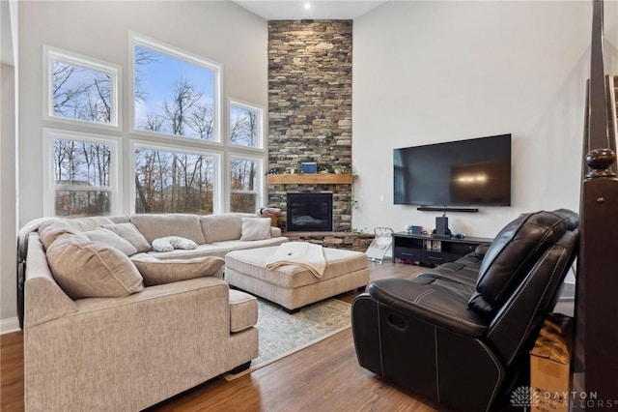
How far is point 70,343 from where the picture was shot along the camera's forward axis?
48.2 inches

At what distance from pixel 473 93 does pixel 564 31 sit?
116 centimetres

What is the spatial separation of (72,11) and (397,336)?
520cm

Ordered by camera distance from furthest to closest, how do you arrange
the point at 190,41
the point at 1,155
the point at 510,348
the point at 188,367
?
the point at 190,41
the point at 1,155
the point at 188,367
the point at 510,348

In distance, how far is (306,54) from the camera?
19.8 ft

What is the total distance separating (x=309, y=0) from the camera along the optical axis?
214 inches

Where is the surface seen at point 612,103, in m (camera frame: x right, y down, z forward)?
(2.47, -0.84, 2.42)

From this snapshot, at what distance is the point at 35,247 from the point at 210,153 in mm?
3695

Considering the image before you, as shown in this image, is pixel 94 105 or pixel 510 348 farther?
pixel 94 105

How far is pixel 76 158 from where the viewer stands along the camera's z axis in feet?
12.9

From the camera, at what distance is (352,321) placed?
1.82 meters

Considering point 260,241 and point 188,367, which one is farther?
point 260,241

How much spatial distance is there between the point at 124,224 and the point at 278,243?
208 centimetres

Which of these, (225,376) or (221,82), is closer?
(225,376)

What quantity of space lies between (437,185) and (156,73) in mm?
4771

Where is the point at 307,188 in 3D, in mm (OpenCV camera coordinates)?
(-29, -359, 5969)

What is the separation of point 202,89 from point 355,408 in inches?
207

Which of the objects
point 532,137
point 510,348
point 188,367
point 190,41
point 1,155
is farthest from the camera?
point 190,41

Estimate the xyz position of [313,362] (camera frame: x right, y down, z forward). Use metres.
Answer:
(0.03, 1.03, 1.96)

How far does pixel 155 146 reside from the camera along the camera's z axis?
4641mm

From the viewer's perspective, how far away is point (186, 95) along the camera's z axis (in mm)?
5059

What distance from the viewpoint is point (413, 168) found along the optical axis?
498cm

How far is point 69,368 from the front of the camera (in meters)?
1.22
